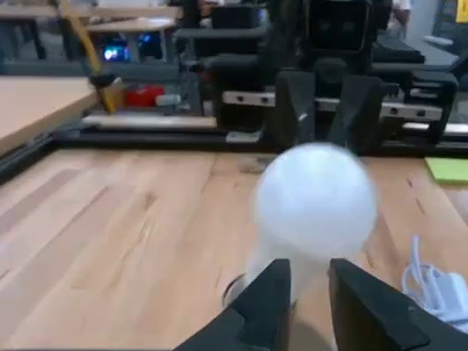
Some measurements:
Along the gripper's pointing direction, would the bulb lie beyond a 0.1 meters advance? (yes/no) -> No
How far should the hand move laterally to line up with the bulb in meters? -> 0.006 meters to the right
